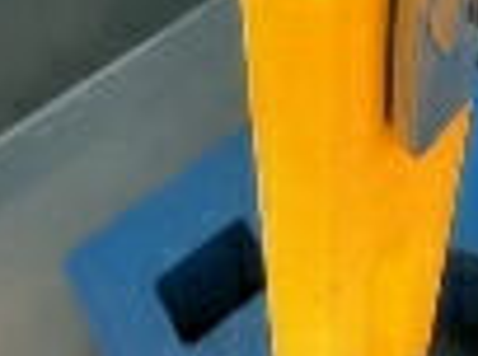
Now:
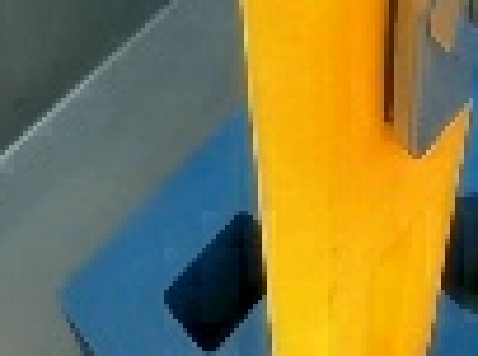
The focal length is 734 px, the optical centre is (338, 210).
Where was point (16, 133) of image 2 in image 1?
[61, 90]
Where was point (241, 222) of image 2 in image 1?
[237, 228]
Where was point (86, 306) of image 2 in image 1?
[85, 276]
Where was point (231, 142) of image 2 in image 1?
[243, 148]
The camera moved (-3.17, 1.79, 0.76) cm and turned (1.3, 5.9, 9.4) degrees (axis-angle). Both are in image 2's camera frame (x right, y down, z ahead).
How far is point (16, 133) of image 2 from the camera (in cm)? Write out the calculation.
Same point in image 1: (61, 90)
Lens distortion: small, but non-square pixels can throw off triangulation
Depth: about 37.1 cm
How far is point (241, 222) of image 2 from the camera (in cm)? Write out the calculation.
Same point in image 1: (237, 228)
Lens distortion: small
Corrected for the turn = (237, 228) rotated by (-1.3, -5.9, -9.4) degrees = (165, 268)
Disparity in x = 165 - 241 = -76 px
Pixels from centre = 165 - 338 = -173 px
Depth = (focal length * move right - pixels from centre * move ahead) / disparity = (734 * (-3.17) - (-173) * 0.76) / (-76) = (-2326.78 - (-131.48)) / (-76) = -2195.3 / (-76) = 28.9 cm
